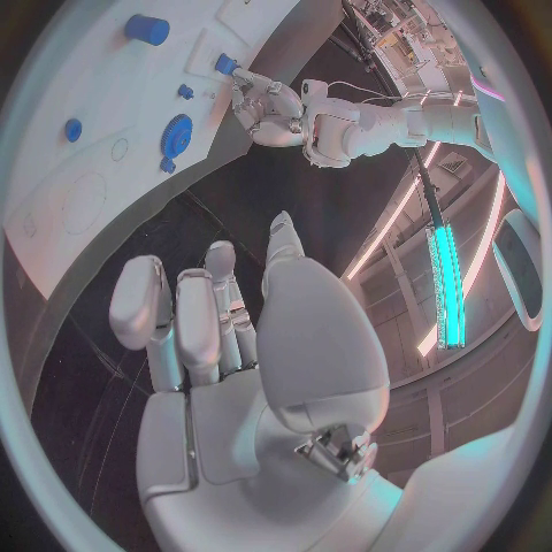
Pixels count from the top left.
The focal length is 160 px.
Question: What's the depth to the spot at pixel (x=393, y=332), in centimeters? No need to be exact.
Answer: About 213 cm.

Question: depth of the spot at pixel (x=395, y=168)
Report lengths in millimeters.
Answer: About 977 mm.

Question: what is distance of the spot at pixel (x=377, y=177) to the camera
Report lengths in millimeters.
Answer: About 1000 mm.

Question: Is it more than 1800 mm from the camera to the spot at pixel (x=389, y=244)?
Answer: Yes.

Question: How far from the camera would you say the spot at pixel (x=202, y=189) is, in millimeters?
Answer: About 756 mm.

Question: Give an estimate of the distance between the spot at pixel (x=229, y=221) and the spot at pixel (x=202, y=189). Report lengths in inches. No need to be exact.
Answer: About 9 in.

